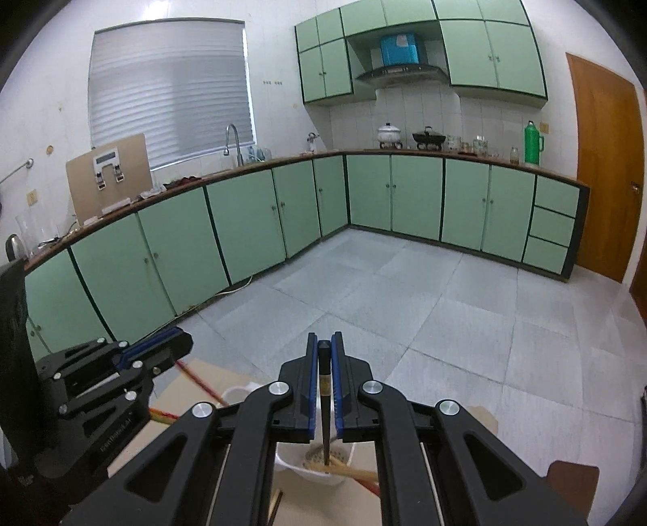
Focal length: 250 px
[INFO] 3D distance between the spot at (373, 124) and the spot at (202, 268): 2.23 meters
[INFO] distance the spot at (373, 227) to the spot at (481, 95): 1.66 meters
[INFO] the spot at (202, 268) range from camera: 1.41 meters
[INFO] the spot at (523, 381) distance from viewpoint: 0.75 meters
